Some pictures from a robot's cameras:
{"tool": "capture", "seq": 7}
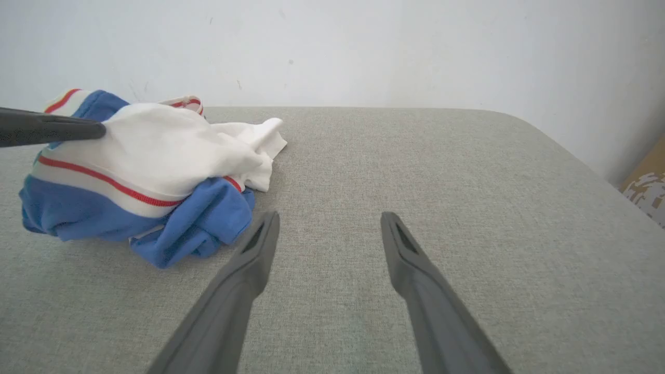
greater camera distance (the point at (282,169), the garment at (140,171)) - the point at (282,169)
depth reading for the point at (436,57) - 507 mm
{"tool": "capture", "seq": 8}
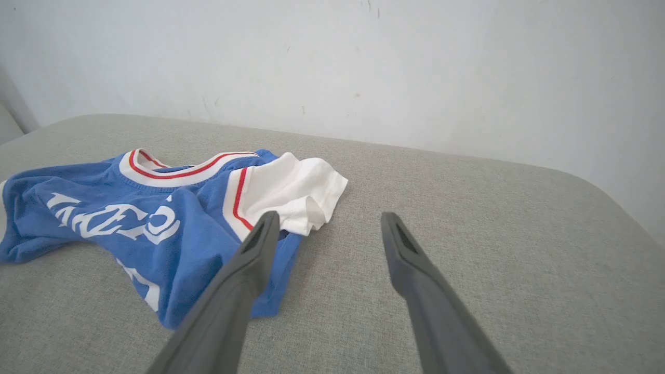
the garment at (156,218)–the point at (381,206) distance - 213 mm
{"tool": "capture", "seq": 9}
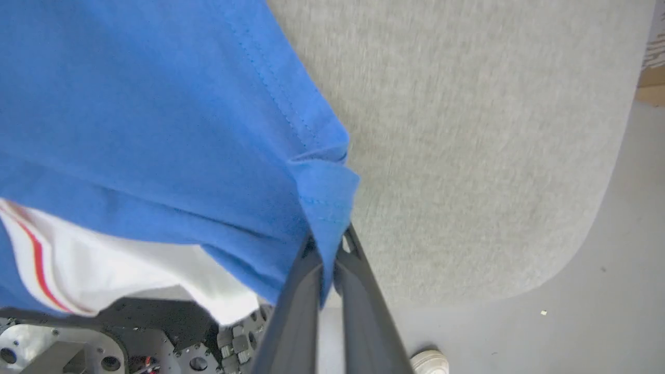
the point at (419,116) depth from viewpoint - 134 mm
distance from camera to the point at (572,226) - 169 mm
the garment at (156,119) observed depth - 111 mm
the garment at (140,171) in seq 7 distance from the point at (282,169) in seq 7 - 127 mm
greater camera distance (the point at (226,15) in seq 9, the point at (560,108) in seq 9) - the point at (560,108) in seq 9
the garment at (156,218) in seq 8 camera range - 196 mm
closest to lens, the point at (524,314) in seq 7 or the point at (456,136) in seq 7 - the point at (524,314) in seq 7
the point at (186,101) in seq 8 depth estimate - 641 mm
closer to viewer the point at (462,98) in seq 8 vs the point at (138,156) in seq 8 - the point at (138,156) in seq 8
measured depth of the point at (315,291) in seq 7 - 172 mm
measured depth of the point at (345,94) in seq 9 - 126 mm
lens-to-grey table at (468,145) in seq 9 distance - 142 mm
